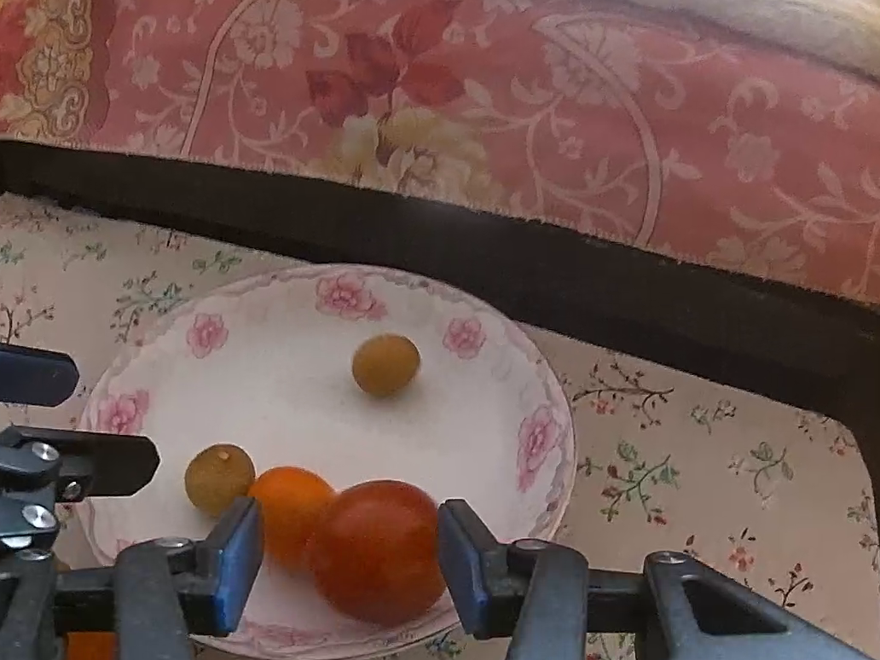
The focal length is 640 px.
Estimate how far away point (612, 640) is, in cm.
18.7
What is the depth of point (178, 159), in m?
0.349
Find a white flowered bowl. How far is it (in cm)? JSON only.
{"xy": [249, 363], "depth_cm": 27.7}
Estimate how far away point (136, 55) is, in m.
0.336
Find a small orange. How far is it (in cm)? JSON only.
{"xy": [292, 495], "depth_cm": 19.8}
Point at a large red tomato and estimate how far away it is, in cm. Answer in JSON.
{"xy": [373, 552], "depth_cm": 15.1}
